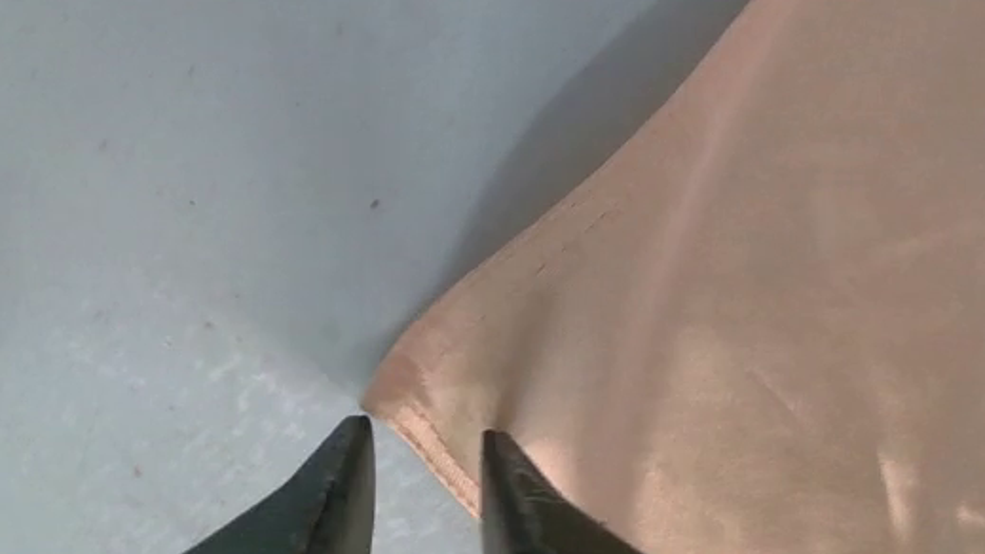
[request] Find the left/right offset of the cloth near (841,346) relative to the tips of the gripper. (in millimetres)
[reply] right by 85
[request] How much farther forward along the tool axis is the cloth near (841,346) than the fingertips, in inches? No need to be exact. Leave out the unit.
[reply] 1
